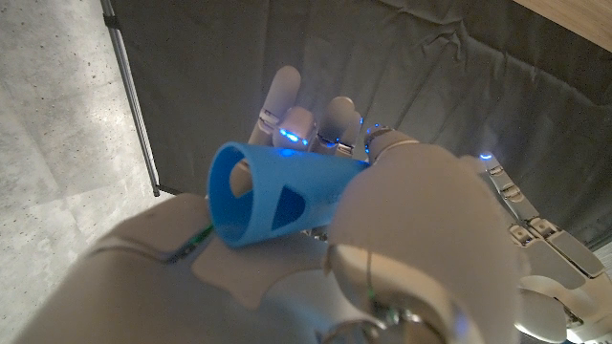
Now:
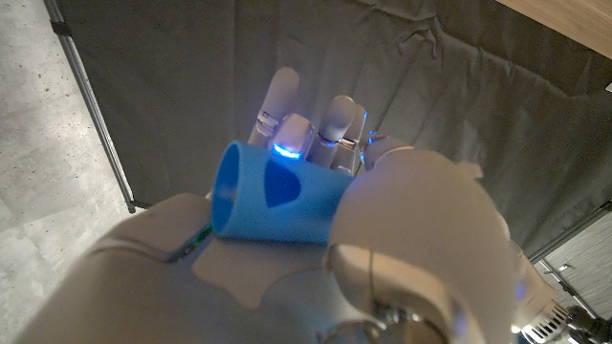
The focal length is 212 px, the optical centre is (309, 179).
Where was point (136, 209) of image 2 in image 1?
[160, 193]
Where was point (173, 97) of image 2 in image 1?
[204, 89]
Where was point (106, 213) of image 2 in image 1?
[133, 195]
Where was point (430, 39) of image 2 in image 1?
[455, 42]
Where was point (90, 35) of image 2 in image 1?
[136, 28]
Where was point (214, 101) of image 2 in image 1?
[242, 94]
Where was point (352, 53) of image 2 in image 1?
[377, 54]
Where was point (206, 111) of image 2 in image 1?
[233, 103]
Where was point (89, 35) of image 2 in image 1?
[135, 28]
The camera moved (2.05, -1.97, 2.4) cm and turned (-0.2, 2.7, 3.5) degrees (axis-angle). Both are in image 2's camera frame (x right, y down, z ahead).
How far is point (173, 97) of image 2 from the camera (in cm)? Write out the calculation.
Match in image 1: (204, 89)
Lens distortion: small, but non-square pixels can throw off triangulation
Depth ≈ 55.7 cm
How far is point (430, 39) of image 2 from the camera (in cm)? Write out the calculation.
Match in image 1: (455, 42)
Lens distortion: small, but non-square pixels can throw off triangulation
Depth ≈ 44.0 cm
